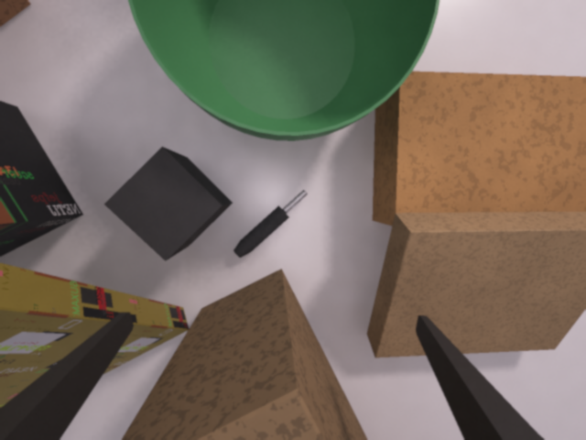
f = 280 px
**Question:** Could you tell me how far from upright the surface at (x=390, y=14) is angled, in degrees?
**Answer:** 24

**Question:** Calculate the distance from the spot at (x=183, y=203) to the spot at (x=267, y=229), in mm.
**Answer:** 52

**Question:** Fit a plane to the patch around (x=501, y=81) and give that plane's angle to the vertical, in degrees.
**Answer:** 90

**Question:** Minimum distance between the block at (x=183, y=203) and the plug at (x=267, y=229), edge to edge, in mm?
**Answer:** 19

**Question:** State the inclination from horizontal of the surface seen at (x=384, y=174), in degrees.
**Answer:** 90

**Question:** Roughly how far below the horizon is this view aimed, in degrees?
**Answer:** 83

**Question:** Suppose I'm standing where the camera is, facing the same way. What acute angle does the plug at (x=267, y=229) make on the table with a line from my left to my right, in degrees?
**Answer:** 42

